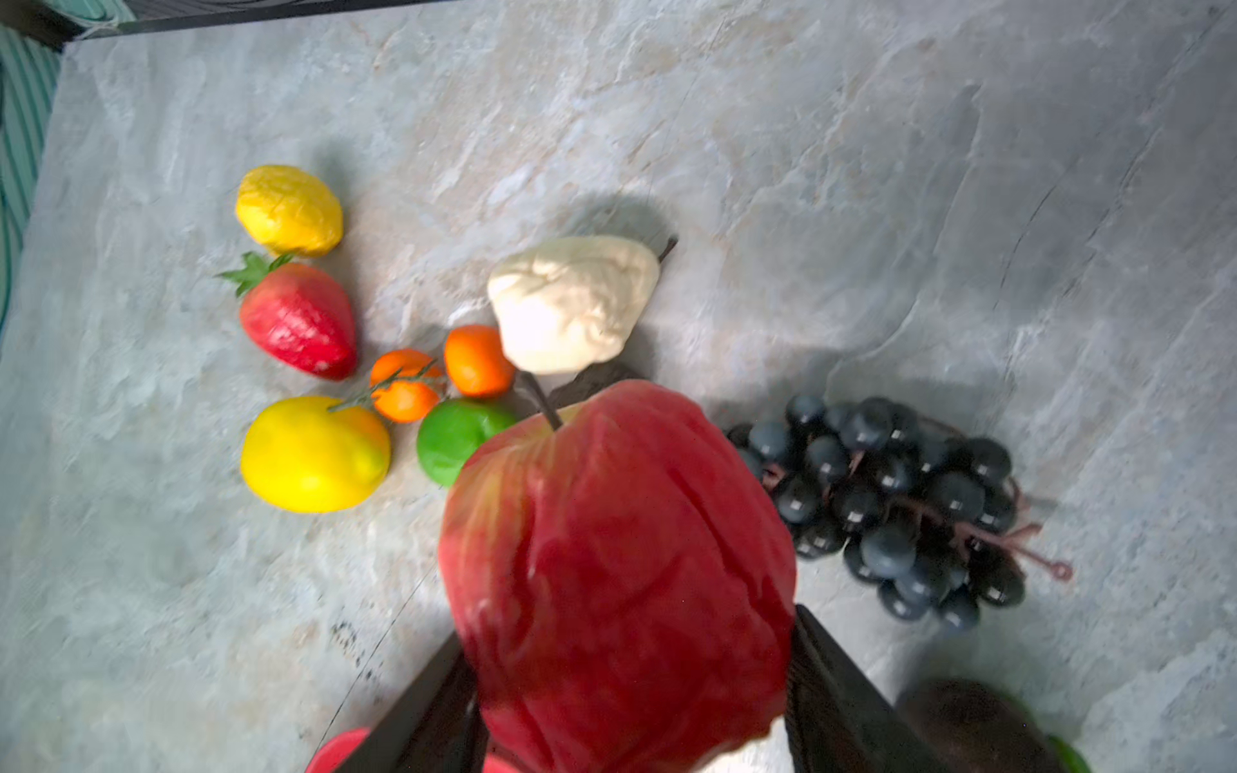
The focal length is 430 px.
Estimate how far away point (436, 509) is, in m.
0.280
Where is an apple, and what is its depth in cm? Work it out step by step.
Pixel: (616, 551)
Endpoints: (459, 636), (789, 536)
Size in the image = sqrt((789 - 459)^2 + (636 - 536)^2) = 345 px
True size ≈ 6.0 cm
Depth = focal length * true size / size in the image = 430 * 6.0 / 345 = 7.5 cm
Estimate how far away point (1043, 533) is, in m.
0.195
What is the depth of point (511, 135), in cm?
28.7
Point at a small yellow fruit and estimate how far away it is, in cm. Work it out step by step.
Pixel: (290, 213)
Endpoints: (286, 252), (293, 166)
Size in the image = sqrt((293 - 286)^2 + (252 - 166)^2) = 86 px
True size ≈ 5.4 cm
Depth = focal length * true size / size in the image = 430 * 5.4 / 86 = 27.0 cm
